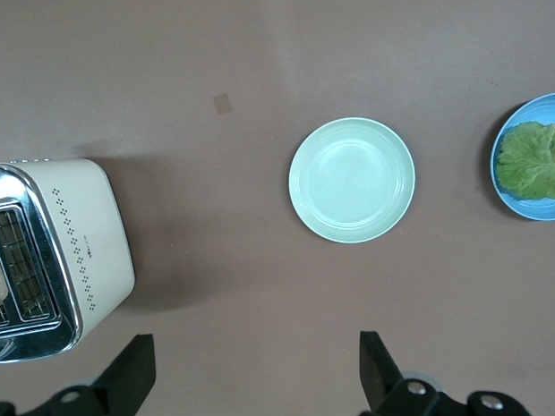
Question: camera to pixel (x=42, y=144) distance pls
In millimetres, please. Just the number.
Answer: 570

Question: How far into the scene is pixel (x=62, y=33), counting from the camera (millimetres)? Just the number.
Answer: 540

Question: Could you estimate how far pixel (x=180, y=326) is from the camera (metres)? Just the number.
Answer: 0.623

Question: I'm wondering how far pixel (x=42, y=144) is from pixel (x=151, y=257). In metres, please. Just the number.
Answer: 0.256

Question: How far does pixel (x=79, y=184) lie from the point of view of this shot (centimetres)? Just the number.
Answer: 48.4

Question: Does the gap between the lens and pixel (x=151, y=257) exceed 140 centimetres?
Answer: no

